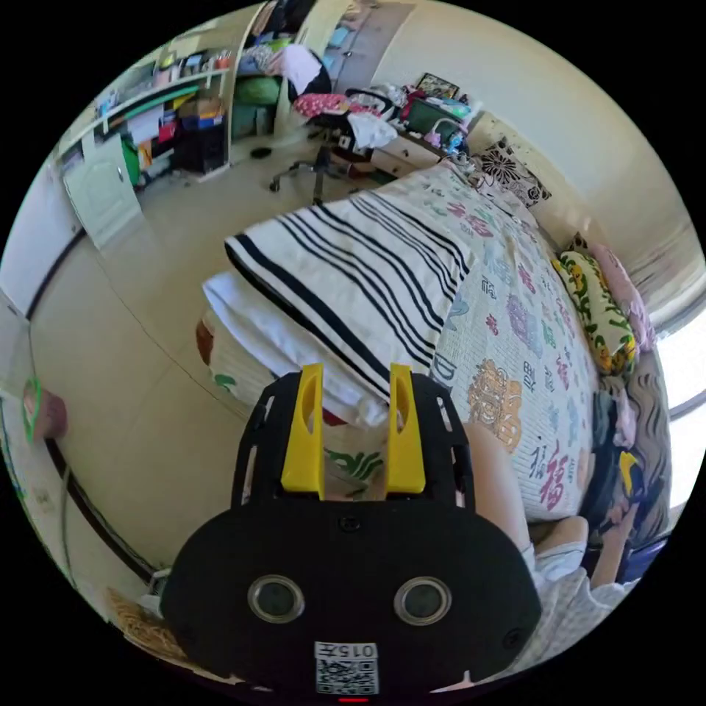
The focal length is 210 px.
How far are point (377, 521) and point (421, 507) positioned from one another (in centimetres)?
1.3

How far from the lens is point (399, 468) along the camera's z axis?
6.5cm

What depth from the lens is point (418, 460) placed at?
67 mm

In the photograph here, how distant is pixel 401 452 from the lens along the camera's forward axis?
0.071 metres

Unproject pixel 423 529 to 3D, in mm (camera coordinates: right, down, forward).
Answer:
(18, 46, 43)

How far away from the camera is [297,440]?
0.075m

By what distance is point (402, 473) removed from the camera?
2.52 inches

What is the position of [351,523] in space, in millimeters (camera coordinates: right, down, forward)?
(-2, 46, 47)

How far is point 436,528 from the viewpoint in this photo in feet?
0.140

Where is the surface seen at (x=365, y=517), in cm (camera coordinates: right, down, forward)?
(0.2, 4.3, 4.6)

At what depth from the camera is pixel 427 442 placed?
7.4 cm

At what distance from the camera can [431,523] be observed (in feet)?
0.143

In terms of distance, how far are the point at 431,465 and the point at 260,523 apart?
0.059 m

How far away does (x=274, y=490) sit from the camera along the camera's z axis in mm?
57
